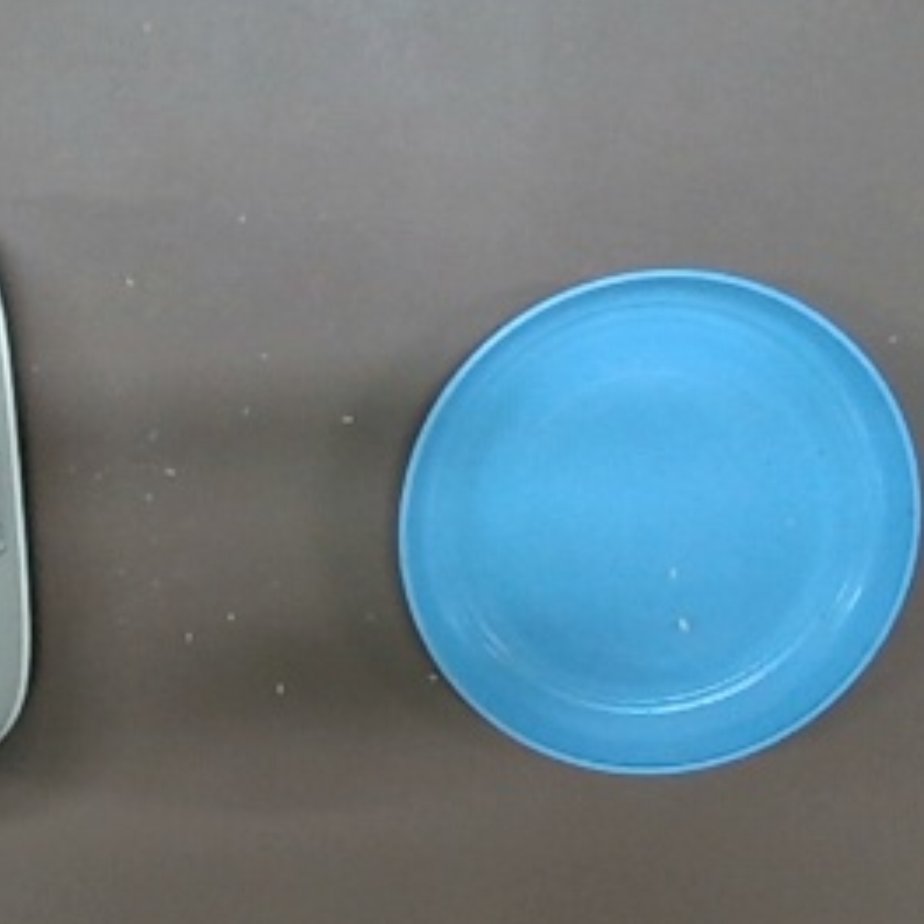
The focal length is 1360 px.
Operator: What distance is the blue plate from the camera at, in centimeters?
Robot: Roughly 52.9 cm from the viewpoint.
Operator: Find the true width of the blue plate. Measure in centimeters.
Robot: My estimate is 19.8 cm.
